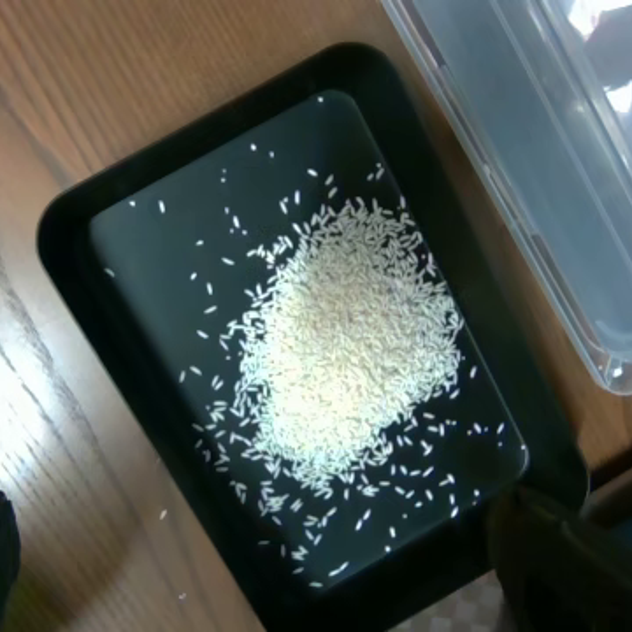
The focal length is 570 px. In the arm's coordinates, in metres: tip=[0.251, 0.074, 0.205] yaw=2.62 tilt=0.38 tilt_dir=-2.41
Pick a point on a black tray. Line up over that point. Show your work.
Black tray: at (329, 116)
Going straight down, the gripper lands at: (199, 340)
Offset right in the image ≈ 0.067 m
Offset up in the image ≈ 0.118 m
Image right, in the arm's axes = (cos(yaw), sin(yaw)) = (cos(2.62), sin(2.62)) = (-0.867, 0.498)
Image up, in the arm's axes = (-sin(yaw), cos(yaw)) = (-0.498, -0.867)
Move = offset right × image right + offset up × image up = 0.067 × (-0.867, 0.498) + 0.118 × (-0.498, -0.867) = (-0.117, -0.069) m
Target = tip + move = (0.251, 0.074) + (-0.117, -0.069) = (0.134, 0.005) m
Length of the move = √((-0.117)² + (-0.069)²) = 0.136 m
Lined up before moving (within 0.02 m)? 0.136 ≥ 0.02, so no
